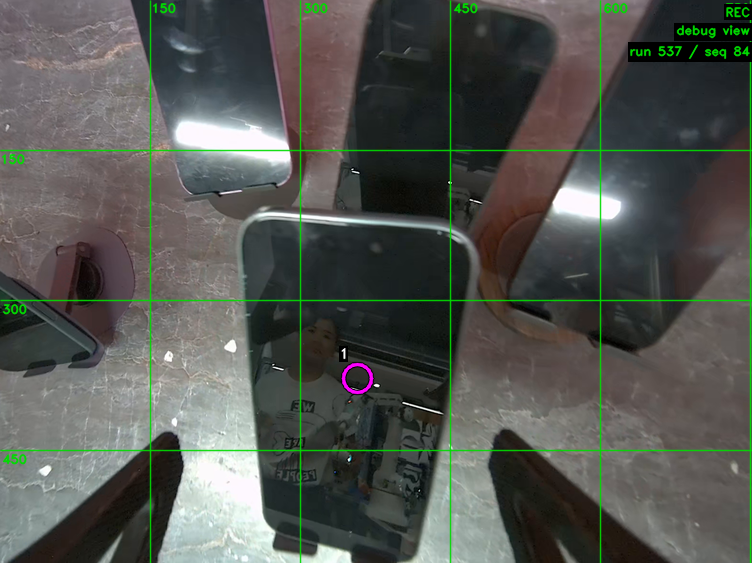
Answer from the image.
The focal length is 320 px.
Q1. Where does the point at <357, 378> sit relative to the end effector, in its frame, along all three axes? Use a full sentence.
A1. The three-part move needed to put the fingertips on the point at <357, 378> is 1.0 centimetres right, 0.6 centimetres up and 2.1 centimetres forward.

